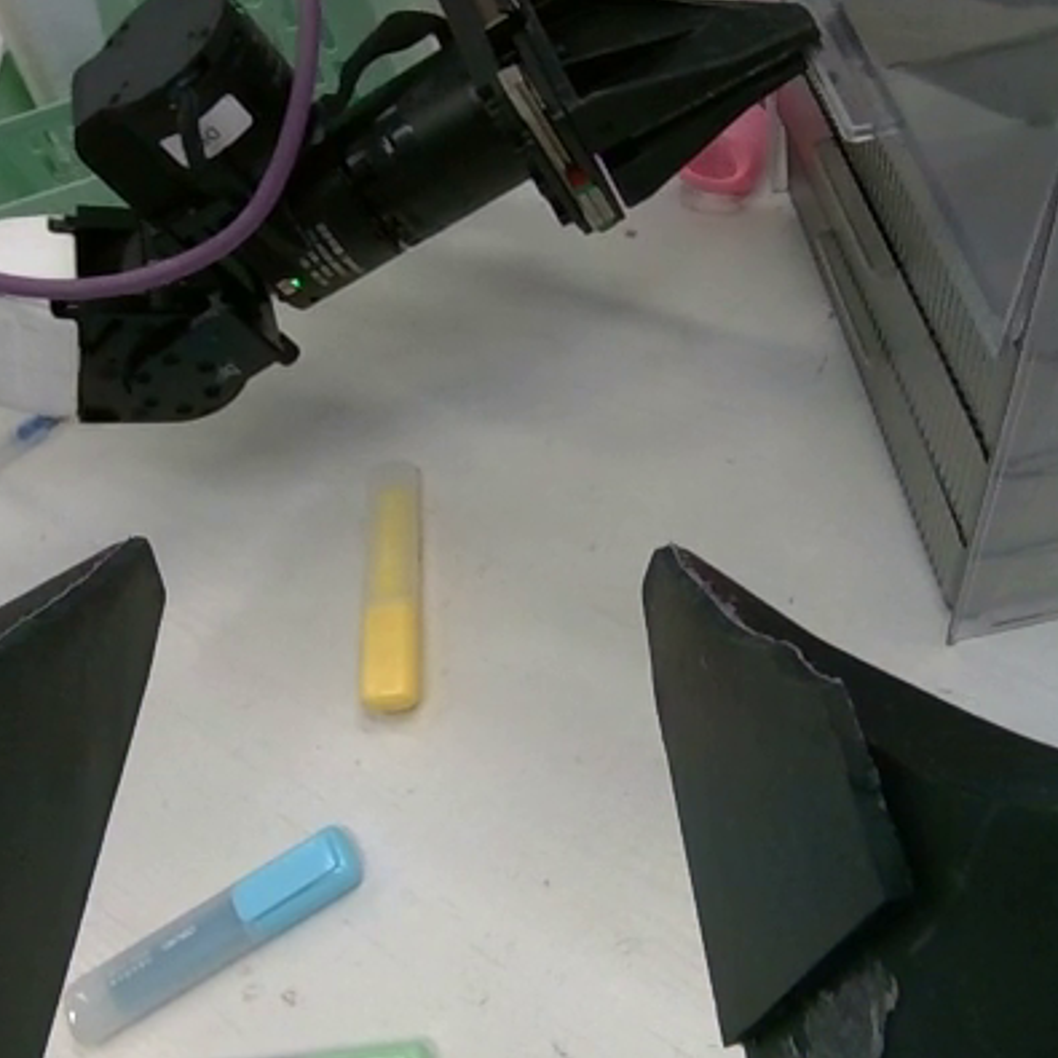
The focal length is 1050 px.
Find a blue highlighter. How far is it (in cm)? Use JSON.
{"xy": [317, 871], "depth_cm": 37.9}
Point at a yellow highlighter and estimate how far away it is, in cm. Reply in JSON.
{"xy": [395, 504], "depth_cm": 46.8}
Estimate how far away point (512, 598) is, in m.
0.437
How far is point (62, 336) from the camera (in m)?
0.378
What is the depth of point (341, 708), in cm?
43.1
